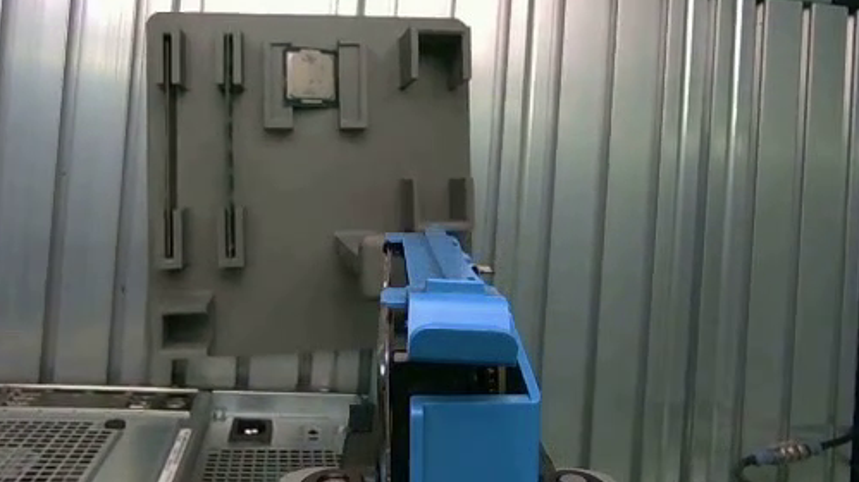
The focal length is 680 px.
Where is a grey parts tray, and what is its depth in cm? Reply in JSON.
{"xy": [307, 136], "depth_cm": 44.0}
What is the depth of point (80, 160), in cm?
42.6
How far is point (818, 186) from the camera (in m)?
0.515
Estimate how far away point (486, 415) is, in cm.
10.7
